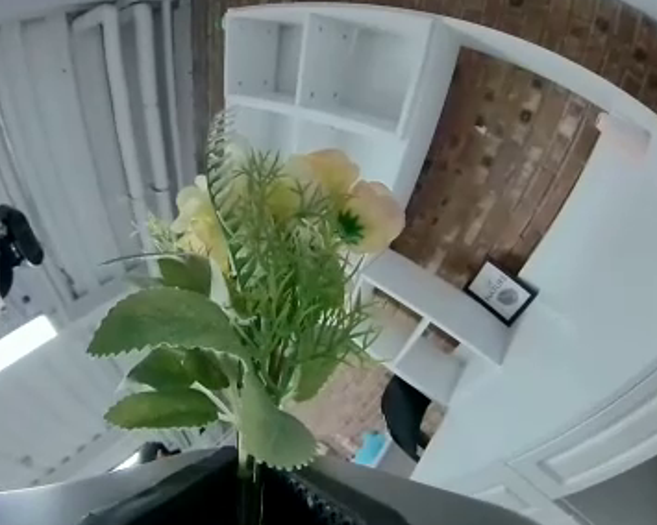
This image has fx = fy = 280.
[request] What is the true 3D distance from the surface at (69, 379) to the surface at (95, 429)? Say it as you would aloud.
[reply] eighty-nine centimetres
[request] What is the true 3D distance from the surface at (260, 67) to the surface at (136, 200)? Say it as you would aloud.
[reply] ninety-four centimetres
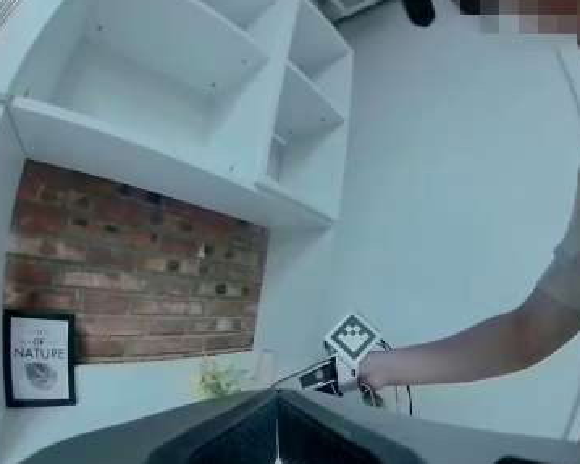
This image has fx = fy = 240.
[request] What is the true 3D distance from the surface at (55, 235) to the surface at (214, 437)? Say it as you would aloud.
[reply] sixty centimetres
[request] What is the true 3D distance from the surface at (231, 186) to the surface at (454, 177)? Say it as you would aloud.
[reply] seventy-six centimetres
